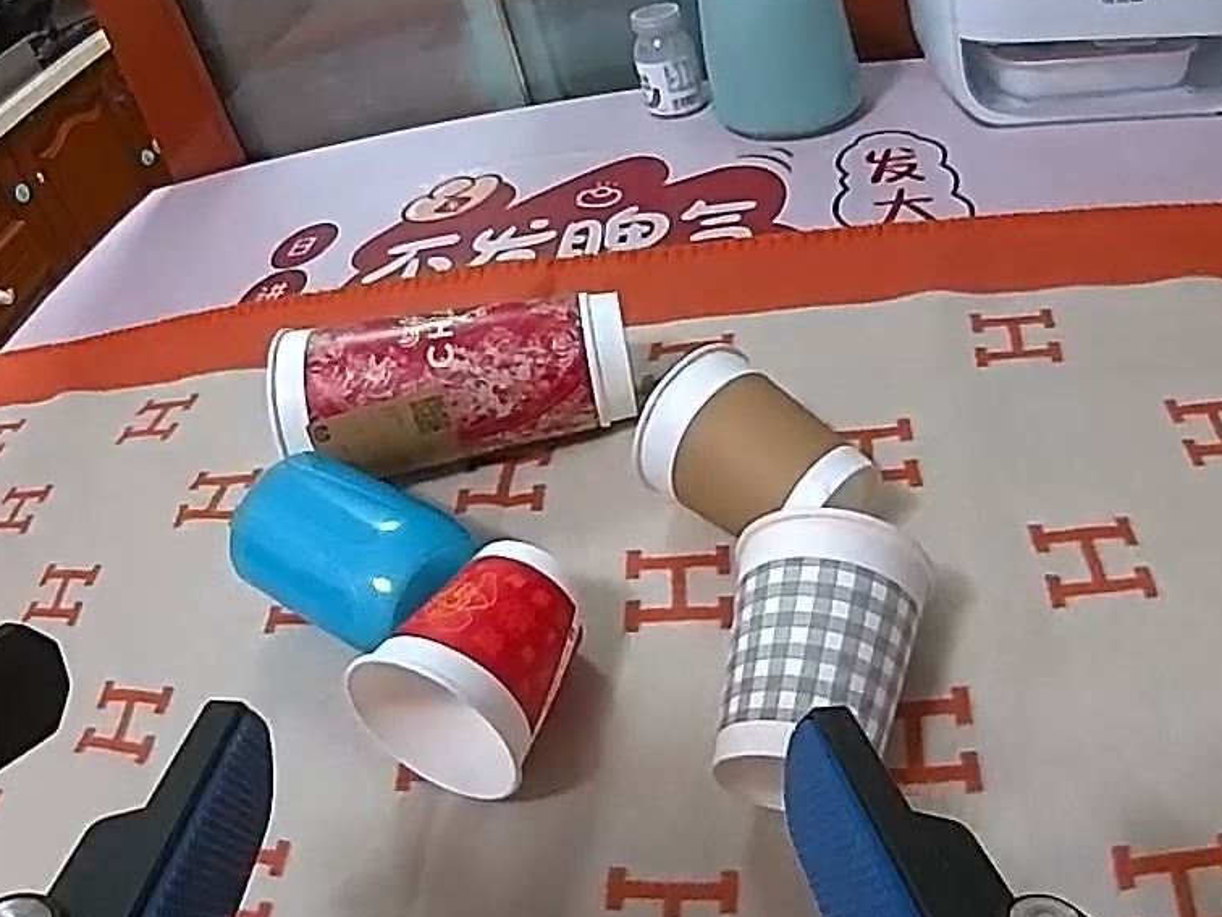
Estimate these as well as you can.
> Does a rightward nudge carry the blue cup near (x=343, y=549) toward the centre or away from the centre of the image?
toward the centre
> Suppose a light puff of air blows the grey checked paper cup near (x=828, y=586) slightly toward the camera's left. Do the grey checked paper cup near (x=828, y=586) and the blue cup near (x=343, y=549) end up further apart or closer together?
closer together
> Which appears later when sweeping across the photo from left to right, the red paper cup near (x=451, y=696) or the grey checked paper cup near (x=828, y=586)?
the grey checked paper cup
